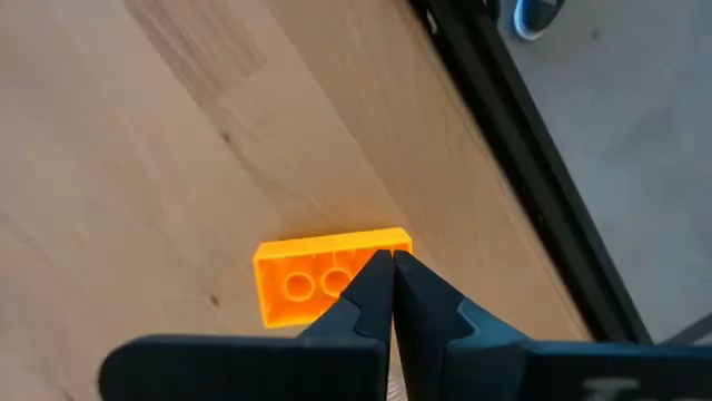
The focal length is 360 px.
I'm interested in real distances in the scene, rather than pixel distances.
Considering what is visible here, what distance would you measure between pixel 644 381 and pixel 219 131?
6.38 inches

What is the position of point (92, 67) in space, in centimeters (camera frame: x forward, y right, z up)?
(15.1, -11.3, 5.8)

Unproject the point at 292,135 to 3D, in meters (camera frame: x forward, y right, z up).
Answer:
(0.163, -0.030, 0.031)

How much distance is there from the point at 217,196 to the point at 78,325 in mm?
93

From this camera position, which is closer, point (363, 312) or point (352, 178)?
point (363, 312)

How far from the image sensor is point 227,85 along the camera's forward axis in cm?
15.7

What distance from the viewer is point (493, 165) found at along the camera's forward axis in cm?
17.4

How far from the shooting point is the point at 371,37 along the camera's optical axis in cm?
15.9

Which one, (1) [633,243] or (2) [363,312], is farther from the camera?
(1) [633,243]

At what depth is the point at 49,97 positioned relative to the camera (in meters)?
0.152

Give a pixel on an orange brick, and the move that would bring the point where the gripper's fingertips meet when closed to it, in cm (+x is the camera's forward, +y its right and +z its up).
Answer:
[317,277], offset (3.8, -2.7, -1.1)

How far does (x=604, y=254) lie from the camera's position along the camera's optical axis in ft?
0.613

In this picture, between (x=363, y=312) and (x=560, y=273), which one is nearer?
(x=363, y=312)

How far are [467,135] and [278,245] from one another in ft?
0.332

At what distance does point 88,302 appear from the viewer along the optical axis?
0.169 m

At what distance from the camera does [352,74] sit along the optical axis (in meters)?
0.161

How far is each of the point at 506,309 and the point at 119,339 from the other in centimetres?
19.5

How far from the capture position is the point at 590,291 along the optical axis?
18.9cm
